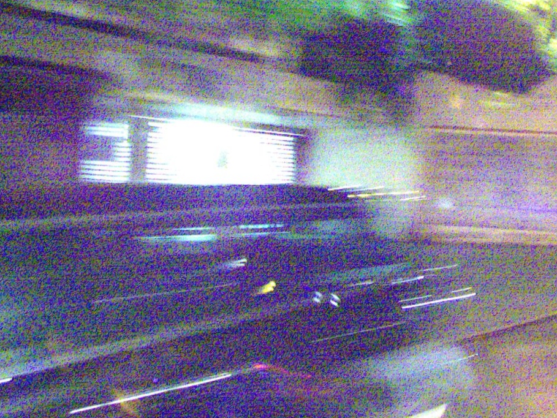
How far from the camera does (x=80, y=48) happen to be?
7468mm

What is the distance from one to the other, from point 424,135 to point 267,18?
26.7 feet

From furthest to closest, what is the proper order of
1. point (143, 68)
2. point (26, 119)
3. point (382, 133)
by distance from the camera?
point (382, 133) > point (143, 68) > point (26, 119)

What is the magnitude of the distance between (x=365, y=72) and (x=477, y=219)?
3627 mm

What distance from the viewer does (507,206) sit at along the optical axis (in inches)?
467

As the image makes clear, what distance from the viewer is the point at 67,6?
5381 mm

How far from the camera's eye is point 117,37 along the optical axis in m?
5.86

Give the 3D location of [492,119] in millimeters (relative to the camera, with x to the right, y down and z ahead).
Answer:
(4298, -1713, 11687)

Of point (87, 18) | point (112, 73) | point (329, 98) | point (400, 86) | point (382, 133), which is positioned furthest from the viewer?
point (382, 133)

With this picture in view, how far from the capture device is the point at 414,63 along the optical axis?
1188cm

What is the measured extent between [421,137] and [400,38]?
246cm

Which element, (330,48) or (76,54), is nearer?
(76,54)

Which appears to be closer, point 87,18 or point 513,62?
point 87,18

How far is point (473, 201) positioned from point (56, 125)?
26.1ft

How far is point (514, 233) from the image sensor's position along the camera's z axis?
11689 mm

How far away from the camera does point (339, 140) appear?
46.0 feet

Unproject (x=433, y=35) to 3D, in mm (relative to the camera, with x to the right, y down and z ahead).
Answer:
(3068, -3288, 11586)

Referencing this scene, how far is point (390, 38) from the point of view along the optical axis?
12678 millimetres

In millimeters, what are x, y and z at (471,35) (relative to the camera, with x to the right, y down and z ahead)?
(3921, -3368, 11785)

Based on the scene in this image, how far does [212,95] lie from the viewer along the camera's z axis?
412 inches

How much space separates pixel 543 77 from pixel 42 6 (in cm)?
936

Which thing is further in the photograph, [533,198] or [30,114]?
[533,198]

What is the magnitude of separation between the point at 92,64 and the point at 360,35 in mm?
6295
